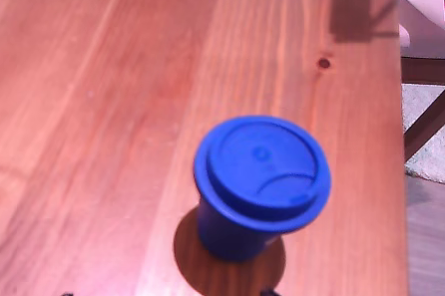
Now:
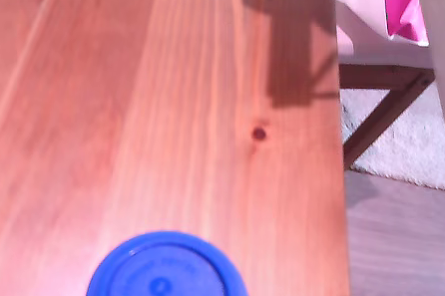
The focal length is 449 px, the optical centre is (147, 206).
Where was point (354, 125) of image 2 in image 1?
[408, 124]
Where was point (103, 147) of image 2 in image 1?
[183, 67]
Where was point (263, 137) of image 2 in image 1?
[328, 65]
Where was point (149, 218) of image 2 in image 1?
hidden
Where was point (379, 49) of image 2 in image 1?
[436, 41]
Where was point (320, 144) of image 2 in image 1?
[380, 73]
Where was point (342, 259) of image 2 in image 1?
[399, 166]
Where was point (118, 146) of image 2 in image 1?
[196, 66]
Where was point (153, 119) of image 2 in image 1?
[227, 47]
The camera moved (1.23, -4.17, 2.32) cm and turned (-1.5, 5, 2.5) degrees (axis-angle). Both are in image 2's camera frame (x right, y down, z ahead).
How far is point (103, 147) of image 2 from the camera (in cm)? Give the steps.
Match in image 1: (183, 67)
Lens distortion: small
Without the rotation = (183, 67) rotated by (1.5, -5, -2.5) degrees = (138, 54)
Disparity in y = 54 − 147 = -93 px
Pixels from centre = 54 − 206 = -152 px
Depth = (focal length × move down − pixels from centre × move ahead) / disparity = (449 × (-4.17) − (-152) × 2.32) / (-93) = (-1872.33 − (-352.64)) / (-93) = -1519.69 / (-93) = 16.3 cm
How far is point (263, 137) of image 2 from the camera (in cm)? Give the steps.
Match in image 1: (328, 65)
Lens distortion: small
Without the rotation = (328, 65) rotated by (1.5, -5, -2.5) degrees = (279, 50)
Disparity in y = 50 − 137 = -87 px
Pixels from centre = 50 − 206 = -156 px
Depth = (focal length × move down − pixels from centre × move ahead) / disparity = (449 × (-4.17) − (-156) × 2.32) / (-87) = (-1872.33 − (-361.92)) / (-87) = -1510.41 / (-87) = 17.4 cm
